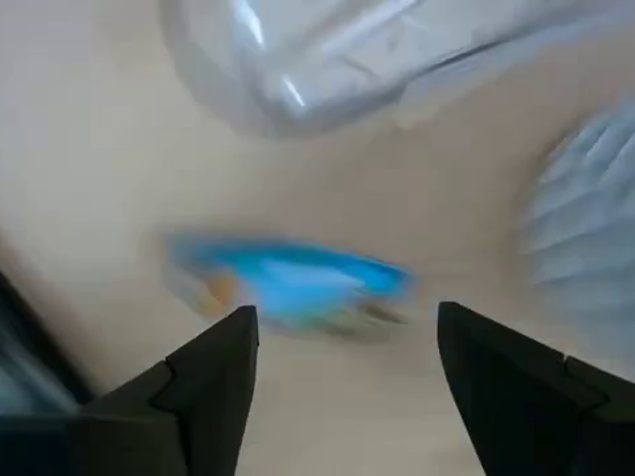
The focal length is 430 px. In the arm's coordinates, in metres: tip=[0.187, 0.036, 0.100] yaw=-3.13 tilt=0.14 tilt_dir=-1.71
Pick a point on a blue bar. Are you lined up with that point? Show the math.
Blue bar: at (290, 280)
Spot straight below the gripper: (320, 233)
Offset right in the picture ≈ -0.015 m
Offset up in the picture ≈ -0.025 m
Picture right, in the arm's axes = (cos(yaw), sin(yaw)) = (cos(-3.13), sin(-3.13)) = (-1.000, -0.012)
Picture up, in the arm's axes = (-sin(yaw), cos(yaw)) = (0.012, -1.000)
Move = offset right × picture right + offset up × picture up = -0.015 × (-1.000, -0.012) + (-0.025) × (0.012, -1.000) = (0.015, 0.025) m
New position = tip + move = (0.187, 0.036) + (0.015, 0.025) = (0.202, 0.061) m
Distance to move = √(0.015² + 0.025²) = 0.029 m
Lined up (within 0.02 m)? 0.029 ≥ 0.02, so no
